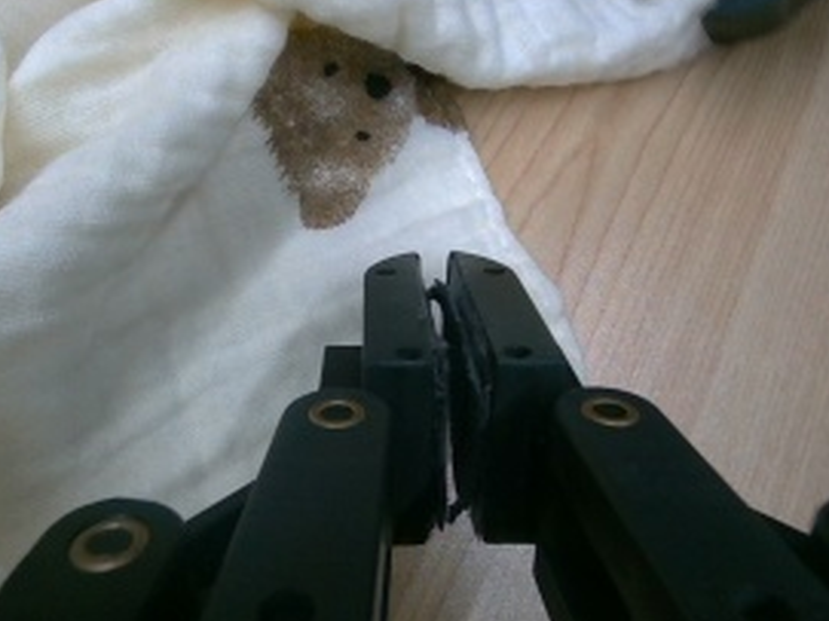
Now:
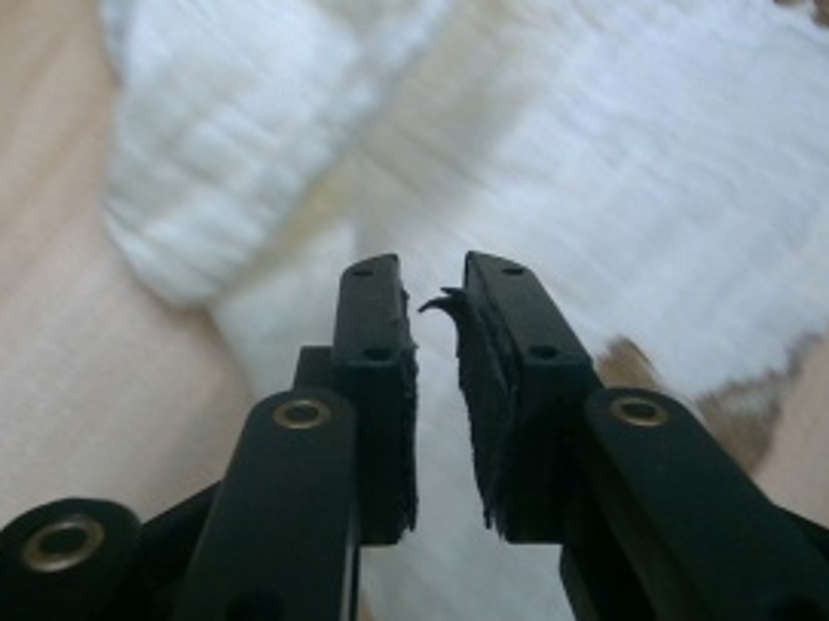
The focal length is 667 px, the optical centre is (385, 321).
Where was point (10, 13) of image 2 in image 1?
out of view
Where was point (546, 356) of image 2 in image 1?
on the gripper
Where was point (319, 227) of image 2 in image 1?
[116, 413]
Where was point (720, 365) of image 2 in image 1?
hidden
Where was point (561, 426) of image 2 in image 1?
on the gripper
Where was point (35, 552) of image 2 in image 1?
on the gripper
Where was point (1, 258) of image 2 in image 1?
out of view
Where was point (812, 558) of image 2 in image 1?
on the gripper
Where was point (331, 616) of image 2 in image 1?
on the gripper
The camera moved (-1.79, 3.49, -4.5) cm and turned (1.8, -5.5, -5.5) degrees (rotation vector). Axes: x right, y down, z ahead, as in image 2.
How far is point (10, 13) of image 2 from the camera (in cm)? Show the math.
Match in image 1: out of view, so can't triangulate
Depth by eye ≈ 16.0 cm
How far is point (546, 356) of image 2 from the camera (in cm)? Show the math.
Match in image 1: it moves with the camera, so can't triangulate
Depth by eye ≈ 8.2 cm
